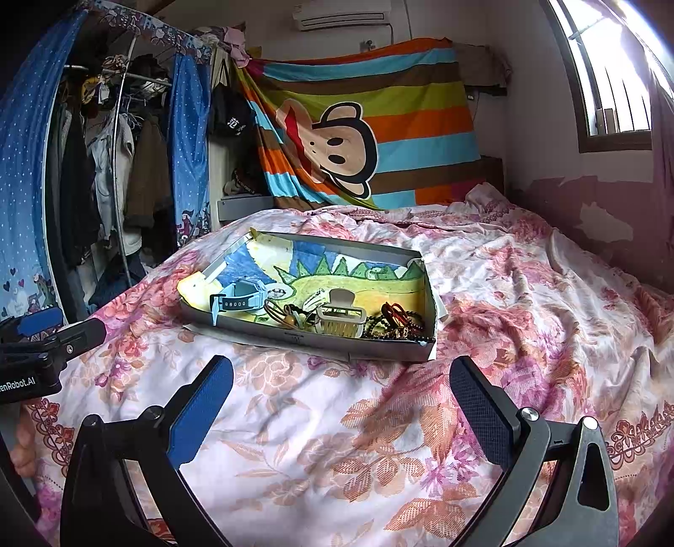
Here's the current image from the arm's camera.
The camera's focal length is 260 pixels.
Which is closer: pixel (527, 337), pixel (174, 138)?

pixel (527, 337)

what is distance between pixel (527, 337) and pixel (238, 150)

1.756 m

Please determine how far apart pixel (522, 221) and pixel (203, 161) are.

1.631 m

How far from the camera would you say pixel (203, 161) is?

1.080 m

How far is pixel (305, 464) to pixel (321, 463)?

0.016 m

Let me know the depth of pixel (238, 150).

1.440 m

